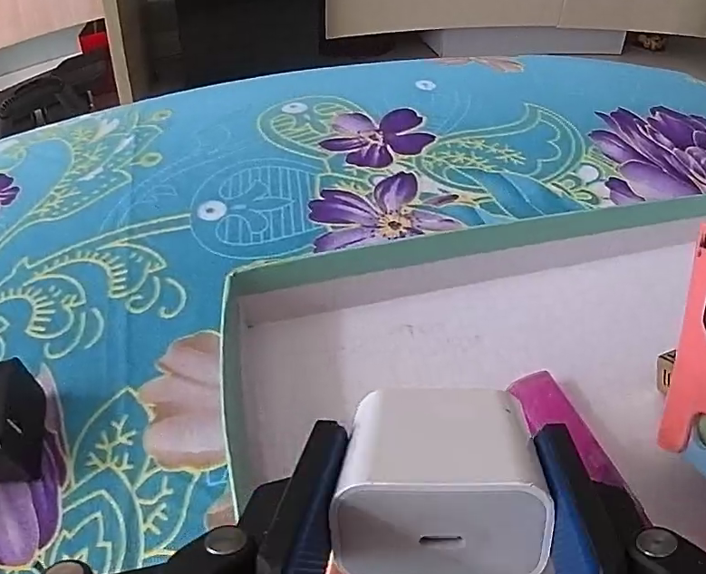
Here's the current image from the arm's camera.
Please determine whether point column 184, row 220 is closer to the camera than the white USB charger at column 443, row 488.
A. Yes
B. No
B
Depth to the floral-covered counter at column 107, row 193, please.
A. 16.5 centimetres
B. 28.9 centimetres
B
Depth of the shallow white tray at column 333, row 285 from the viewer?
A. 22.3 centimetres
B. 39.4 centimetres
A
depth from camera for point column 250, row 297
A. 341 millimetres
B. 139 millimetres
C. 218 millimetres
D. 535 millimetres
C
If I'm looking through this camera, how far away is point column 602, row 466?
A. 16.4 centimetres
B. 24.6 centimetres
A
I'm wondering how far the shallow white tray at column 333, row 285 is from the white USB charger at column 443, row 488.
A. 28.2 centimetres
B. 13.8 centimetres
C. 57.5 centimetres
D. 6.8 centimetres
B
